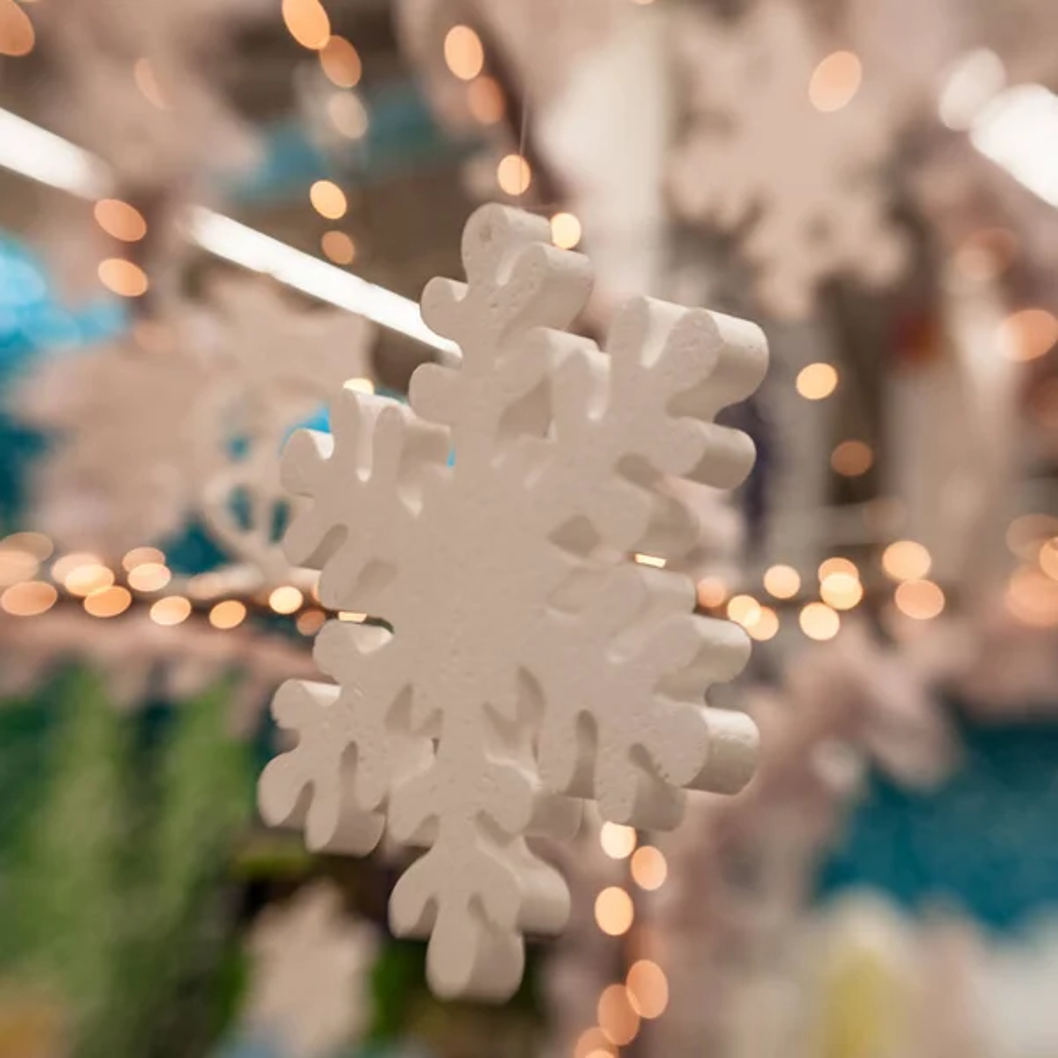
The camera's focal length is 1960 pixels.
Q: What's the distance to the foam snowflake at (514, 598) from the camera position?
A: Around 74.0 cm.
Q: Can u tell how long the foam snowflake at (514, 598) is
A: Roughly 28.0 cm.
